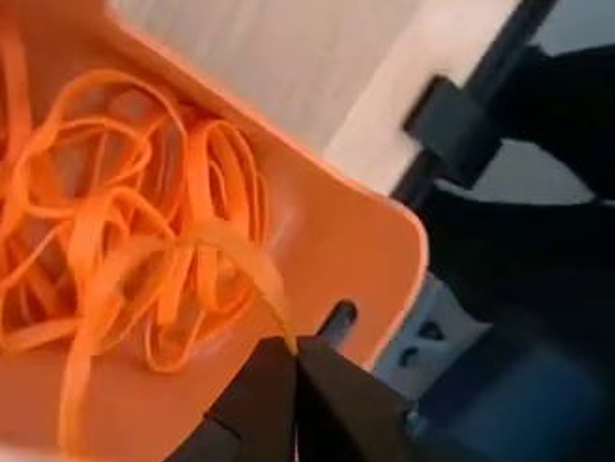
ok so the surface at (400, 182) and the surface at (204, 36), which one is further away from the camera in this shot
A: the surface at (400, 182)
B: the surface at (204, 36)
A: the surface at (400, 182)
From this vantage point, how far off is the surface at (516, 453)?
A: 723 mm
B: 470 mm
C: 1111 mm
C: 1111 mm
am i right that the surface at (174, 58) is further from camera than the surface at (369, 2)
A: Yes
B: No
B: No
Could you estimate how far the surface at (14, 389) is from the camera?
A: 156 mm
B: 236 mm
A: 156 mm
